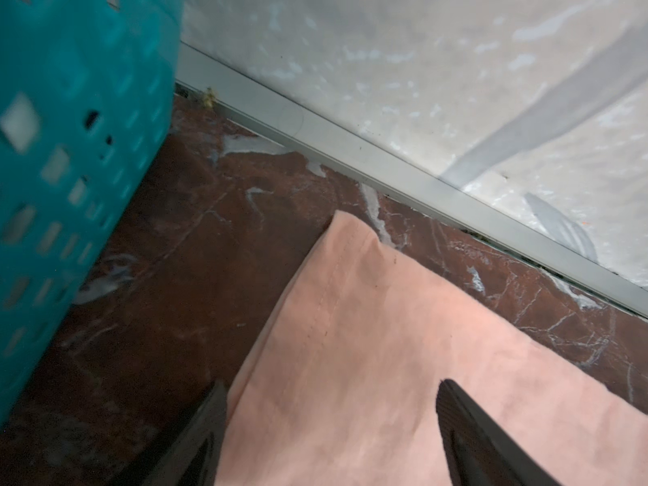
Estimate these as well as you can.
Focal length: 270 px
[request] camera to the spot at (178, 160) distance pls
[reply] Roughly 11.4cm.
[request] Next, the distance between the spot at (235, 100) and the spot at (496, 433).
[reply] Roughly 16.6cm.
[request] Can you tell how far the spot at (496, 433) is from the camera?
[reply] Roughly 6.7cm.
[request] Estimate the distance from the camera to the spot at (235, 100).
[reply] Roughly 14.5cm.
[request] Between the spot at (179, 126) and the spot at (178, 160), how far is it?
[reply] Roughly 1.5cm.
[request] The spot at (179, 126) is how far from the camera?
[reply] Roughly 11.7cm.
